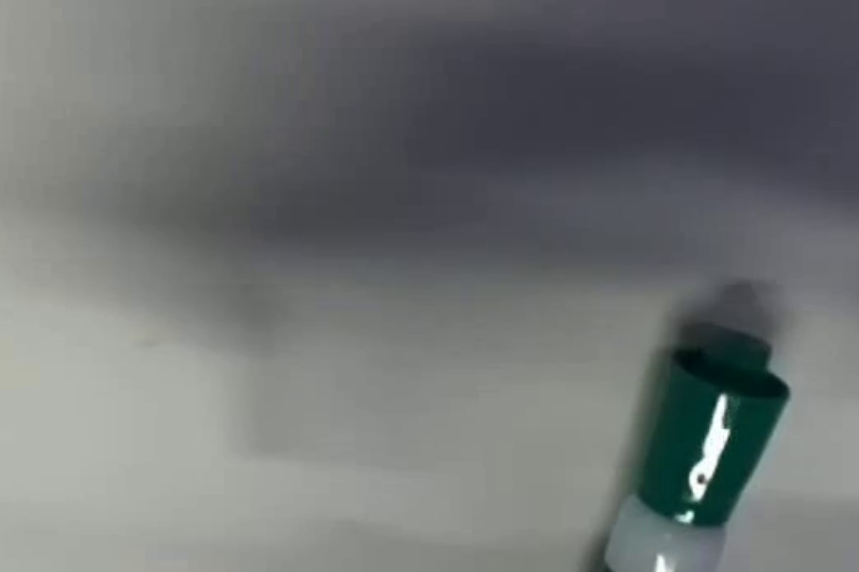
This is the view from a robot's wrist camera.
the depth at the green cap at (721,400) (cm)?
18.0 cm
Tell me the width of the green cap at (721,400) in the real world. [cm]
1.7 cm
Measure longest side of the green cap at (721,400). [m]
0.031 m
